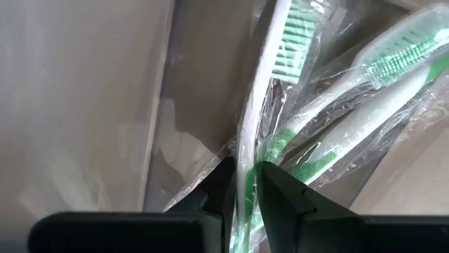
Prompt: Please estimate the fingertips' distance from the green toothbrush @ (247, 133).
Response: 1.9 centimetres

